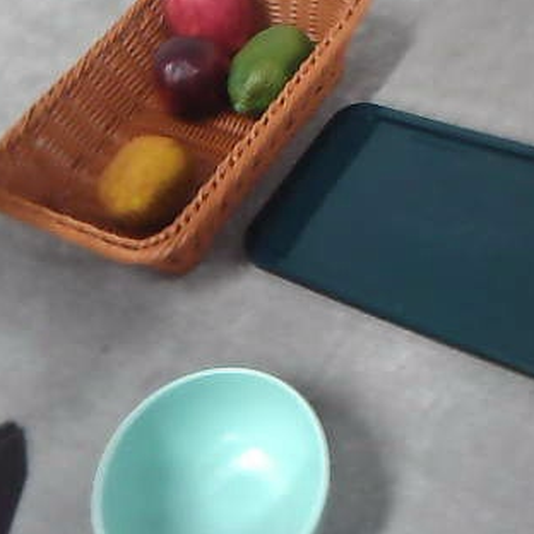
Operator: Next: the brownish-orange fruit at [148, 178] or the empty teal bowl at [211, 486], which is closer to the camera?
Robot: The empty teal bowl.
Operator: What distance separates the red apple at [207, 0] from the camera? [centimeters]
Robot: 59.0 centimeters.
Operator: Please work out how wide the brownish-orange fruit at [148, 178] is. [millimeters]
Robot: 50 millimeters.
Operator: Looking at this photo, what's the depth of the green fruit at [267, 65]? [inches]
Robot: 21.8 inches.
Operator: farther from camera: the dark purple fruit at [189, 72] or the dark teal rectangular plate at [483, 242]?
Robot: The dark purple fruit.
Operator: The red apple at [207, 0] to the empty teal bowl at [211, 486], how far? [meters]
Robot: 0.362 meters.
